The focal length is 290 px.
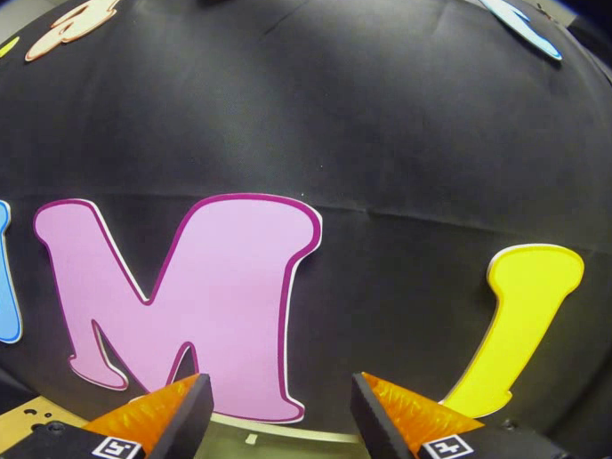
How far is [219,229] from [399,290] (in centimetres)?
17.1

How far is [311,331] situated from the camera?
249 mm

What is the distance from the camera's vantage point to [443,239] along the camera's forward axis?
0.23 meters

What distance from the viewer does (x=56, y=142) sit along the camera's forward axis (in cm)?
23.2

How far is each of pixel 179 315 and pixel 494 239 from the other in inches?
12.52

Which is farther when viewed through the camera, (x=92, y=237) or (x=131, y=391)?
(x=131, y=391)

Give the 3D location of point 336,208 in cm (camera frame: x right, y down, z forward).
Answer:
(2.6, -2.0, 23.6)

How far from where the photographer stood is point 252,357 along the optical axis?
25.1cm

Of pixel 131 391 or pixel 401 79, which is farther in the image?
pixel 131 391

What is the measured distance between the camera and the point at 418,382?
0.836 ft

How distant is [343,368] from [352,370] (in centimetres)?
1.0

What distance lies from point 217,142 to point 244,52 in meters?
0.11

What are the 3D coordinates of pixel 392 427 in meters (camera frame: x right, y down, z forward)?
(0.036, 0.083, 0.079)

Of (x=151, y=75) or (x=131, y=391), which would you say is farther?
(x=131, y=391)

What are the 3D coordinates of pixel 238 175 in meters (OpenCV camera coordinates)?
(-0.056, -0.053, 0.235)

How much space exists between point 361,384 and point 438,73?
29.7cm

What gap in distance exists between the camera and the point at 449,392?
256 millimetres

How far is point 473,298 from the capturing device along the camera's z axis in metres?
0.24

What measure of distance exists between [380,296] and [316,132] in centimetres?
17.1

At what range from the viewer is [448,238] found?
0.765ft

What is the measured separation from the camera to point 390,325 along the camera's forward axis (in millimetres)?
246
